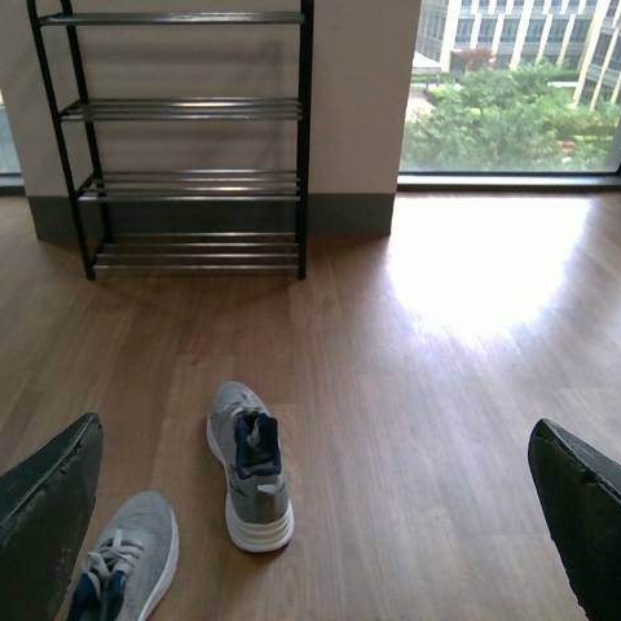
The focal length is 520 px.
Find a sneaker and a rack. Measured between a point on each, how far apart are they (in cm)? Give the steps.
Sneaker: at (243, 443), depth ~ 57.7 cm
Rack: at (106, 186), depth ~ 121.2 cm
Difference across the image ~ 57.5 cm
Depth difference = 121.2 - 57.7 = 63.5 cm
Straight-line distance = sqrt(difference across the image**2 + depth difference**2) = sqrt(57.5**2 + 63.5**2) = 85.7 cm
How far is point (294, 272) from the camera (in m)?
1.16
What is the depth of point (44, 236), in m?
1.30
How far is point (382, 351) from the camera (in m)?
0.93
